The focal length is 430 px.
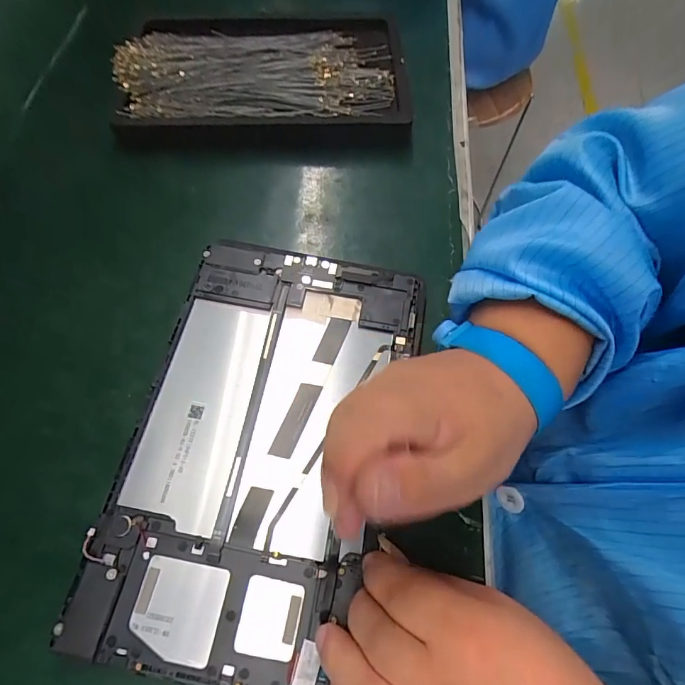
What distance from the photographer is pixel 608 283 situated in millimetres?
198

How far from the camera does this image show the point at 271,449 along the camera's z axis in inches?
9.65

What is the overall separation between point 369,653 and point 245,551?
0.258 feet

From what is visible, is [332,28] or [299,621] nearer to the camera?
[299,621]

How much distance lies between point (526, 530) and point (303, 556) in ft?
0.516

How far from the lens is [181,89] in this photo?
0.372 m

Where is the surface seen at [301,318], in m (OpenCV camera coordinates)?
(-0.027, -0.016, 0.284)

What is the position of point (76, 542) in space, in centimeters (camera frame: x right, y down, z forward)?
(-14.5, 10.9, 23.5)

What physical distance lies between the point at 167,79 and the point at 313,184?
0.160 metres

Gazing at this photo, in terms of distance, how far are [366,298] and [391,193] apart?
0.417 ft

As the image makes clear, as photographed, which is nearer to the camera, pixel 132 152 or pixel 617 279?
pixel 617 279

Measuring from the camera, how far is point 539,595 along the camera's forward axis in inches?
10.93

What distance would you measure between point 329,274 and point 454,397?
153 mm

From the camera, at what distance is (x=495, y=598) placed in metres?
0.185

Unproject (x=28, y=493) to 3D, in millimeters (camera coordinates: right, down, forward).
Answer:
(-179, 86, 245)

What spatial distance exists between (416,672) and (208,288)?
23.3 cm

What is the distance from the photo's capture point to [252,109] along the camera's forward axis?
14.49 inches

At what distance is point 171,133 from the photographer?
0.346 meters

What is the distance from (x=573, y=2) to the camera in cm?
138.6

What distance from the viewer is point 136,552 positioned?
218 mm

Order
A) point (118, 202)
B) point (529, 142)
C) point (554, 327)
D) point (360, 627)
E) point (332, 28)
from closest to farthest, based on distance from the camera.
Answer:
1. point (360, 627)
2. point (554, 327)
3. point (118, 202)
4. point (332, 28)
5. point (529, 142)

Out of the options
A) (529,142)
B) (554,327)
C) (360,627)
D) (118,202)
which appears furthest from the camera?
(529,142)
